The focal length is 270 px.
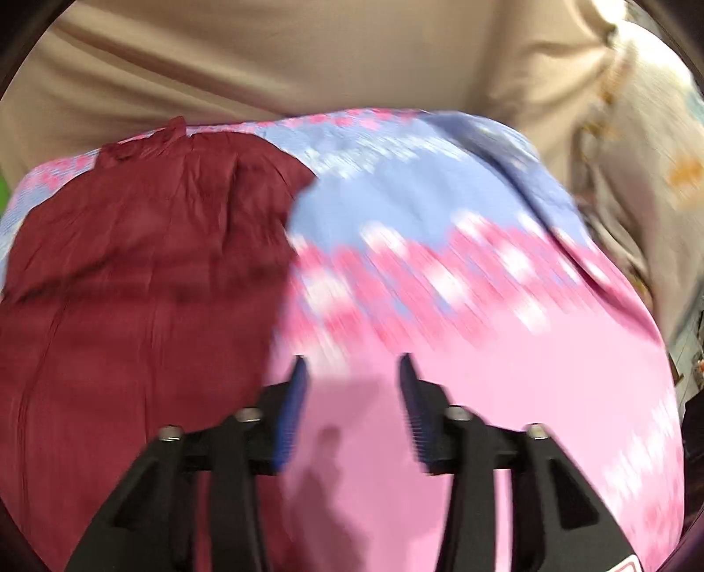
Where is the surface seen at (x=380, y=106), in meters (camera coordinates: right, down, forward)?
(0.044, -0.322, 0.386)

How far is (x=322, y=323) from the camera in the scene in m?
0.207

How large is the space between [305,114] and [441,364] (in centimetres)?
43.0

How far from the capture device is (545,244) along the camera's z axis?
286mm

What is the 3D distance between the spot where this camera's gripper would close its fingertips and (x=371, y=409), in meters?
0.058

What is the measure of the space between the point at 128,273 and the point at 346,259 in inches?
8.33

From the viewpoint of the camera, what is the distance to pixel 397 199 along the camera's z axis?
298 mm

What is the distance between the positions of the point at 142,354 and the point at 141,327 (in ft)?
0.078

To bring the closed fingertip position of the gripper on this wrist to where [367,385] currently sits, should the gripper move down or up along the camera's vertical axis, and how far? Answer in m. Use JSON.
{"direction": "down", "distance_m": 0.028}

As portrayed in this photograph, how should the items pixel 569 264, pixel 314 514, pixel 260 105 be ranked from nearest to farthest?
1. pixel 314 514
2. pixel 569 264
3. pixel 260 105

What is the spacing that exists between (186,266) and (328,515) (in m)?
0.215

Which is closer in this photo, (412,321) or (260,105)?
(412,321)

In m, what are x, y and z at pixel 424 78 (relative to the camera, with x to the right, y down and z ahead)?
(0.117, -0.359, 0.336)

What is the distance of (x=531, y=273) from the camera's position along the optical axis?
0.258m

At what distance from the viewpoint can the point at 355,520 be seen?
119 millimetres

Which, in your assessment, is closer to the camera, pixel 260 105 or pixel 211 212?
pixel 211 212

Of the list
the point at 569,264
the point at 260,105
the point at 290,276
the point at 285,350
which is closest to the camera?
the point at 285,350

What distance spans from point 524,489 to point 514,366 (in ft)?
0.564

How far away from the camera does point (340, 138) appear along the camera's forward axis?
35.9cm

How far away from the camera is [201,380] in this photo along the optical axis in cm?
14.7

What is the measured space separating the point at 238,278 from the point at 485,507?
21.2 centimetres

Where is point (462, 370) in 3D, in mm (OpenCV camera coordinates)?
(83, 60, 191)

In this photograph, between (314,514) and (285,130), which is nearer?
(314,514)

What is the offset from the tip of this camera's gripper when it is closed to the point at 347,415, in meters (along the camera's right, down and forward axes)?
(-0.006, 0.044, 0.036)

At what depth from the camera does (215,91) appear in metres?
0.296

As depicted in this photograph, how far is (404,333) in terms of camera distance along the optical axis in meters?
0.207

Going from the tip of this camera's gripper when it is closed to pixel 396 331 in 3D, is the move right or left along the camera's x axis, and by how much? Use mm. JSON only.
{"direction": "right", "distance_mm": 32}
